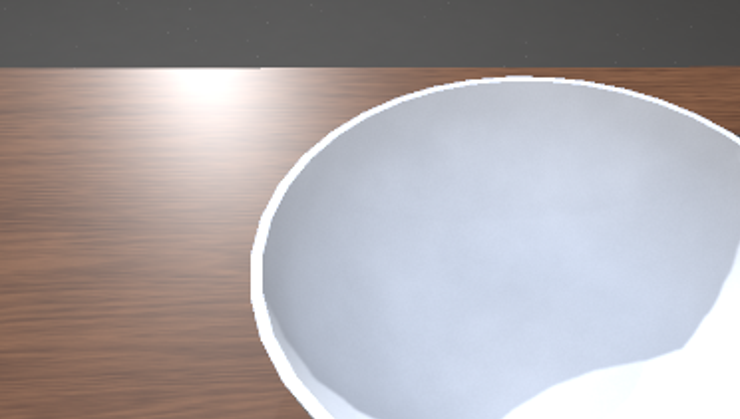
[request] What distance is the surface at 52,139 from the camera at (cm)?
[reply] around 34.7 centimeters
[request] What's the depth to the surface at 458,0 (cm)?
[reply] around 230.9 centimeters
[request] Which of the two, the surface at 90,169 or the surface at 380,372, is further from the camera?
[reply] the surface at 90,169
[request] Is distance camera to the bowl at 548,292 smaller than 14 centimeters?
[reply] no
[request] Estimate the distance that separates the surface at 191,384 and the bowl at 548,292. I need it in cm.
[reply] around 11.4 centimeters
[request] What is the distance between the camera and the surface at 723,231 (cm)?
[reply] around 24.1 centimeters
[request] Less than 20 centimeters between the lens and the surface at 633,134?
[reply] no
